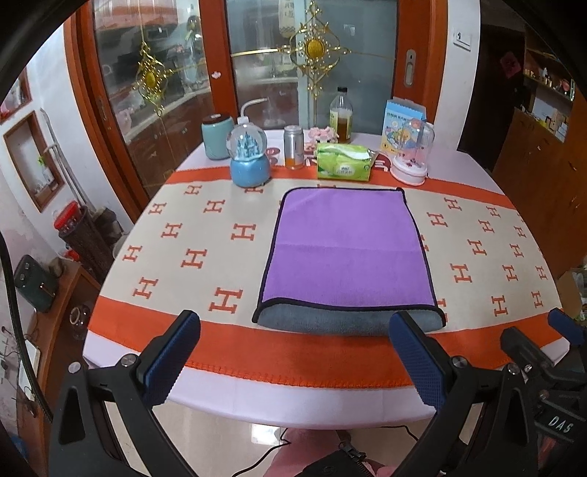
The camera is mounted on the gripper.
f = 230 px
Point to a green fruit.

This image doesn't seem to have a green fruit in it.

How far off is the surface at (182, 116) from the tissue pack at (345, 161) (millimeters)?

I'd say 797 millimeters.

How far away from the viewer does the bottle at (341, 113) sit (millimeters)?

The camera is 607 millimeters from the bottle at (341, 113).

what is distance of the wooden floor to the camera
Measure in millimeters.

I don't see a wooden floor.

